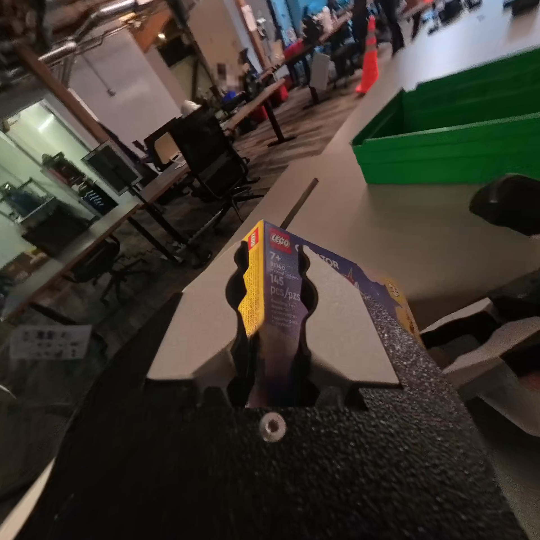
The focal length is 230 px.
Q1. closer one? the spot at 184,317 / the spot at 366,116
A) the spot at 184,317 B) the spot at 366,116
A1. A)

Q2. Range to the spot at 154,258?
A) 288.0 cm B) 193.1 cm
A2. A)

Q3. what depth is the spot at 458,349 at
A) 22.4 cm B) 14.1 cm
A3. A)

